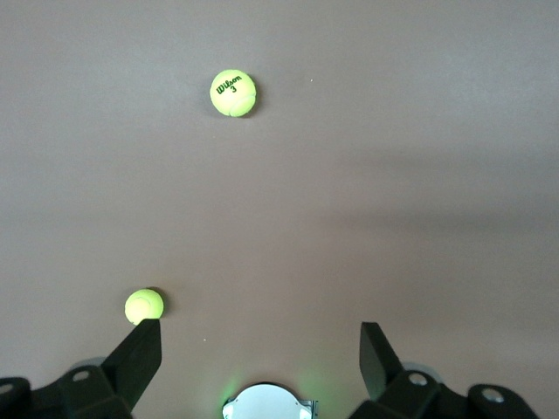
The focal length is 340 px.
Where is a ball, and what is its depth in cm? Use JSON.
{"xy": [233, 89], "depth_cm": 48.9}
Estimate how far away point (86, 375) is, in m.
0.105
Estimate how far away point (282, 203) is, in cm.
59.7
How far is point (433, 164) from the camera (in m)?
0.566
